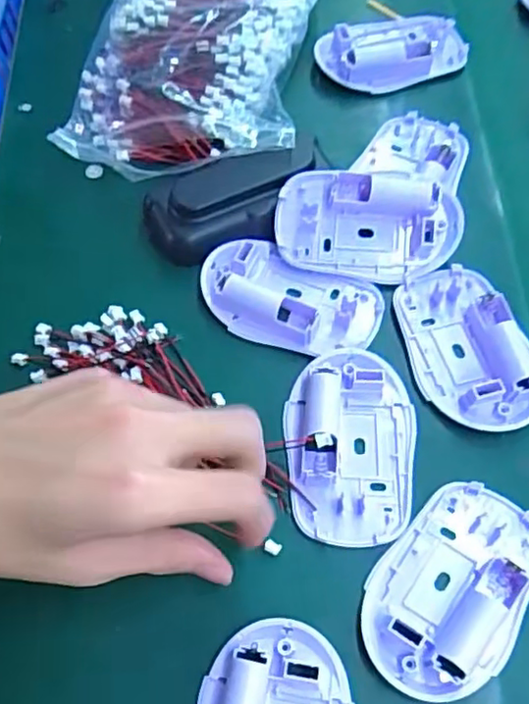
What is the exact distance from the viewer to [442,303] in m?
0.344

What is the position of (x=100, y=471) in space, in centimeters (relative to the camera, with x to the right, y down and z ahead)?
(-5.6, 4.1, 21.1)

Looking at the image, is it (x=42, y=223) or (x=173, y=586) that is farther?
(x=42, y=223)

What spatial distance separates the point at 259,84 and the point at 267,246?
0.108m

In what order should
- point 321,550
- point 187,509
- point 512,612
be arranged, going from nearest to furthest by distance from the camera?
1. point 187,509
2. point 512,612
3. point 321,550

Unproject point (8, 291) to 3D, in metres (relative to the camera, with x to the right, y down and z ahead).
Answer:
(-0.143, -0.032, 0.356)

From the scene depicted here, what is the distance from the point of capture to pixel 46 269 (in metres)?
0.364

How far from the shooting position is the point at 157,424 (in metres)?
0.223

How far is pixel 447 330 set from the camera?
0.338m

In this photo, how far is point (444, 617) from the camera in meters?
0.266

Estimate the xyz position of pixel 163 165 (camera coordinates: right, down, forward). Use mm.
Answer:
(-61, -109, 393)

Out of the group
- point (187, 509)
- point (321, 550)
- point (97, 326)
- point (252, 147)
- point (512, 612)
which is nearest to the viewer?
point (187, 509)

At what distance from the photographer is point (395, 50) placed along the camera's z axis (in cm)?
42.3

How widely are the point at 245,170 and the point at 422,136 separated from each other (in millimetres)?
115

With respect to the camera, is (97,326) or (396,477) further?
(97,326)

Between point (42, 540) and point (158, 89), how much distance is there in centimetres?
27.1

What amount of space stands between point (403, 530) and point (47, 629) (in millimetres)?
166

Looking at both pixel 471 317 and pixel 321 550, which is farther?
pixel 471 317

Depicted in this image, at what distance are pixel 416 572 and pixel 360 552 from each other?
0.084 ft

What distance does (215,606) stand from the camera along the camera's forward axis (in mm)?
270

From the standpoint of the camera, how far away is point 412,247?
351 millimetres

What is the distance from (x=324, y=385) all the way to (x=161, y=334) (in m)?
0.091

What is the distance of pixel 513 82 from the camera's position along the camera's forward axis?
43.9 centimetres
